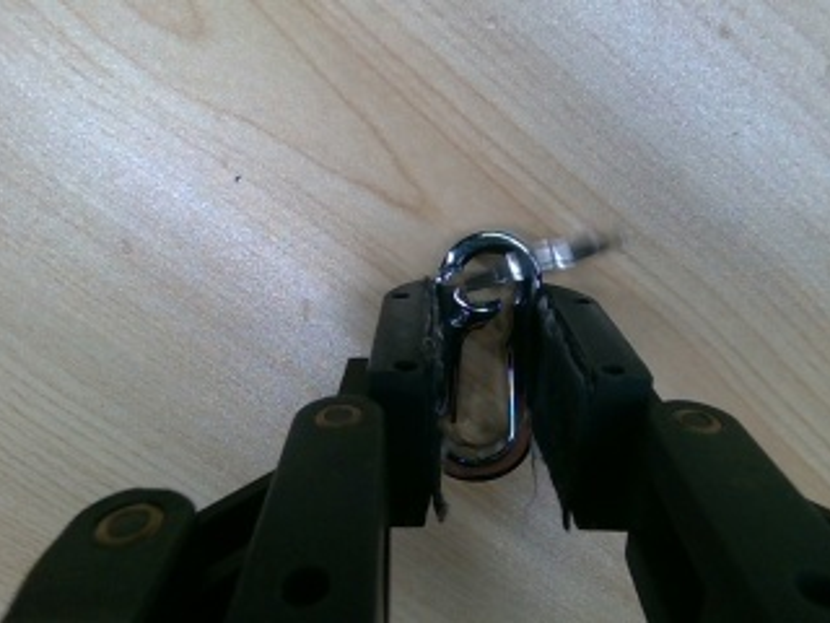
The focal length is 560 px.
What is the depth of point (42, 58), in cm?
9.6
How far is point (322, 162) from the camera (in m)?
0.100
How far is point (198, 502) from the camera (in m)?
0.116
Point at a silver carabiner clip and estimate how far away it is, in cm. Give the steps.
Position in the image: (475, 460)
Opposite edges: (487, 232), (487, 478)
Size in the image = 478 - 232 = 246 px
Real size ≈ 4.4 cm
Depth = focal length × real size / size in the image = 560 × 4.4 / 246 = 10.0 cm
